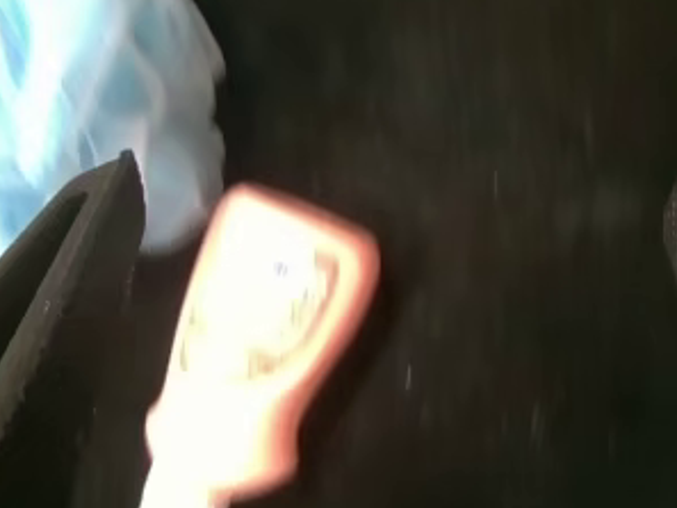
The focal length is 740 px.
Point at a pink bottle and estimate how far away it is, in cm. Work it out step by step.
Location: (286, 276)
Edge pixels: (172, 350), (312, 399)
Span in pixels = sqrt((312 - 172)^2 + (399 - 350)^2) = 148 px
Actual span: about 4.9 cm
Distance = focal length * actual span / span in pixels = 740 * 4.9 / 148 = 24.5 cm
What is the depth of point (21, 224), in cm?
19.4
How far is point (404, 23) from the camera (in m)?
0.239
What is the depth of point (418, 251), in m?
0.236
